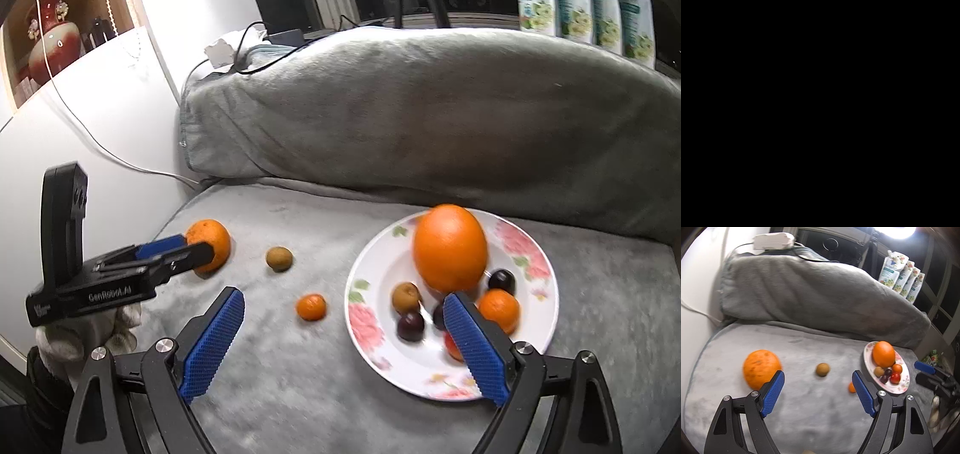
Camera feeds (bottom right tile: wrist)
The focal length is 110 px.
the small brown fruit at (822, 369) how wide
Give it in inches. 1.0 in.
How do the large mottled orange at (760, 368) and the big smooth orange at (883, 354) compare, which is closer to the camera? The large mottled orange.
